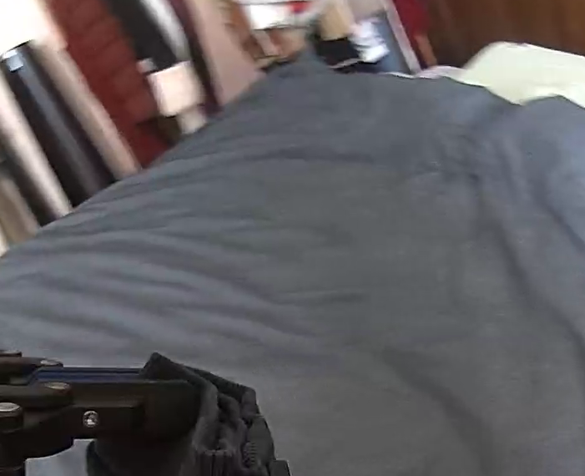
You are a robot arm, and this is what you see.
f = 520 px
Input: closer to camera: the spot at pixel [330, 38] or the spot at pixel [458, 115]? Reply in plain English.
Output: Pretty sure it's the spot at pixel [458, 115].
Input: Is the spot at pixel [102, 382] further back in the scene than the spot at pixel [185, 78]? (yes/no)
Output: no
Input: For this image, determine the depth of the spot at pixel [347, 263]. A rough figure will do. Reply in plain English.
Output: Around 60 centimeters.
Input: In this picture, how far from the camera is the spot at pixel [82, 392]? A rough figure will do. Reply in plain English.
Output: Roughly 14 centimeters from the viewpoint.
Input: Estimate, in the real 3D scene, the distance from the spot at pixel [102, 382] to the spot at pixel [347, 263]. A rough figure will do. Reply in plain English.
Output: approx 47 centimeters
